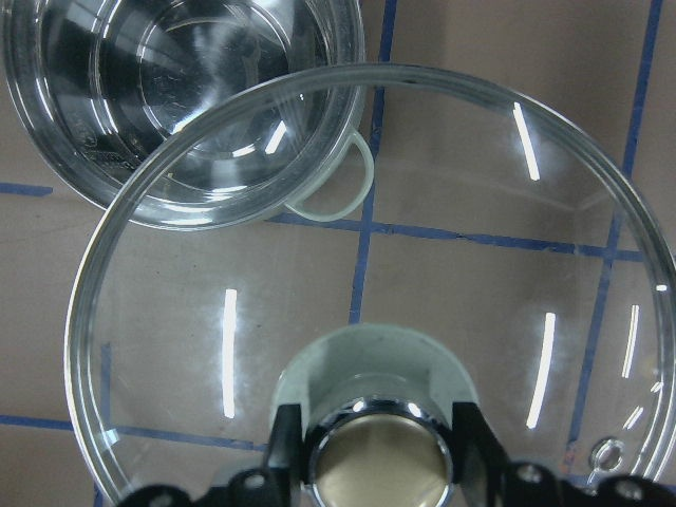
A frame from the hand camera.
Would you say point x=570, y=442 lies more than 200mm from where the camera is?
Yes

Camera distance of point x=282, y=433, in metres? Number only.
0.136

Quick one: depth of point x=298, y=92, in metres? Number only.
0.194

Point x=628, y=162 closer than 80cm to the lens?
Yes

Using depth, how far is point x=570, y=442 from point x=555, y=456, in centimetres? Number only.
2.2

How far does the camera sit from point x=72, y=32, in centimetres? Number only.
35.9

